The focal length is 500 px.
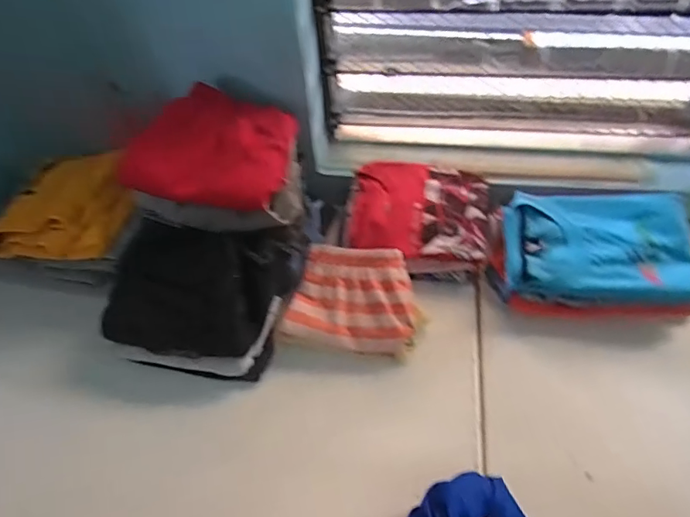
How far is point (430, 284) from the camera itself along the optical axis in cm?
74.7

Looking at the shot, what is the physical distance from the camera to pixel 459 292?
73.6cm

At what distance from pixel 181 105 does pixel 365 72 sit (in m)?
0.315

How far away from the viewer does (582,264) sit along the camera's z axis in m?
0.678

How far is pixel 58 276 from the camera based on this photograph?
0.744 meters

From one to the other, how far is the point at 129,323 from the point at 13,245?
0.236 meters

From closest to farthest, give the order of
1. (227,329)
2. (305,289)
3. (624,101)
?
(227,329) < (305,289) < (624,101)

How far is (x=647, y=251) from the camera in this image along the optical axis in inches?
26.40

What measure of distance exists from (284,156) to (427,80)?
1.086ft

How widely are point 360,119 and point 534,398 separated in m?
0.523

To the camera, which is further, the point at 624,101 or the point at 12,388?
the point at 624,101

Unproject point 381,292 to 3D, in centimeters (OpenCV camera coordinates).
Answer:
(4.9, 4.5, 65.8)

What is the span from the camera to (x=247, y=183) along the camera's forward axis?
644 millimetres

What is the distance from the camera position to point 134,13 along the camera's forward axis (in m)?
0.661

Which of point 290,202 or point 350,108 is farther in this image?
point 350,108

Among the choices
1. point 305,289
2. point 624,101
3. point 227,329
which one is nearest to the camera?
point 227,329

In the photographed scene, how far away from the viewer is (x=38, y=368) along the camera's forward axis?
669 mm

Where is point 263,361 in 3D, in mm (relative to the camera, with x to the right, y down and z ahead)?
(-112, 141, 680)

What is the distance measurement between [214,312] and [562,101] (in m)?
0.637

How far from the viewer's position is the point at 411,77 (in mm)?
850

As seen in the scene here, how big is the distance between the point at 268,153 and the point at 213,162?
0.073 metres

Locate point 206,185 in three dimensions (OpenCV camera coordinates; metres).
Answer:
(-0.181, -0.095, 0.647)

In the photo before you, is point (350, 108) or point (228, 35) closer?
point (228, 35)
